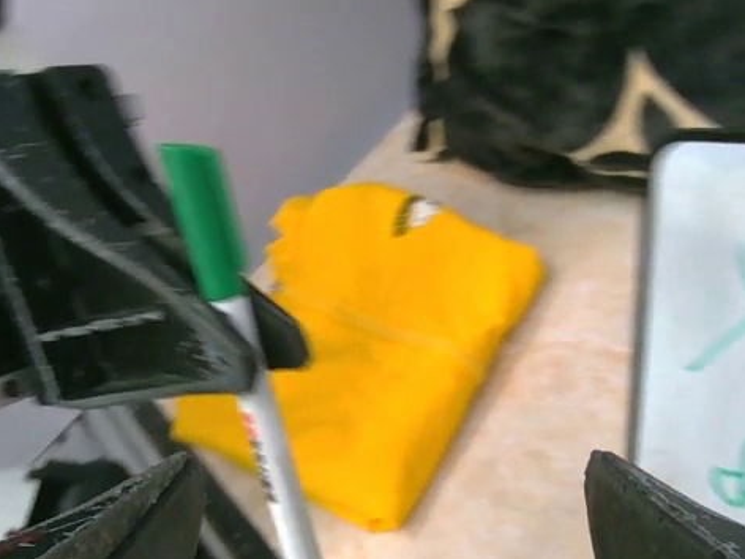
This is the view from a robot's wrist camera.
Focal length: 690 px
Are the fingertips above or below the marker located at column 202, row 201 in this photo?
Below.
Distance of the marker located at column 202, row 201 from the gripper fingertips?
Around 3.3 in.
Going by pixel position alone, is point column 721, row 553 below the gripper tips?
Yes.
